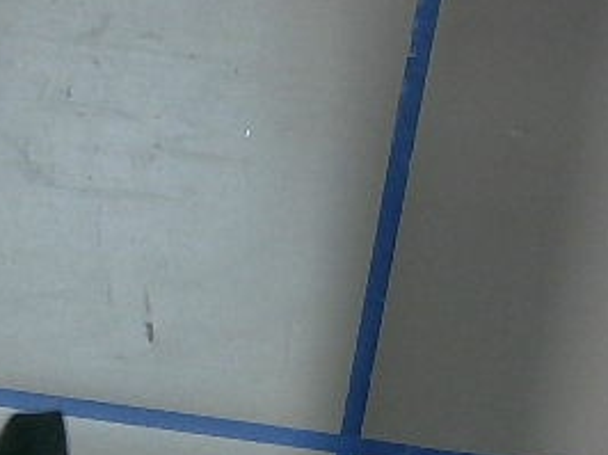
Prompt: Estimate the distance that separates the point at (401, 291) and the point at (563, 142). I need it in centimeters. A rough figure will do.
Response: 10 cm.

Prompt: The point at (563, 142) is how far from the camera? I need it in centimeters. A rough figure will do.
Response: 48 cm.

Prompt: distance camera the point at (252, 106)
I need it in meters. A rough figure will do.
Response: 0.48 m.

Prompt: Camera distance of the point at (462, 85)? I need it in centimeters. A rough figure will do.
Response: 48 cm.

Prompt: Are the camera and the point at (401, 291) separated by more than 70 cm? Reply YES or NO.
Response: NO.

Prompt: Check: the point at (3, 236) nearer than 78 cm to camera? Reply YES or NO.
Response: YES.

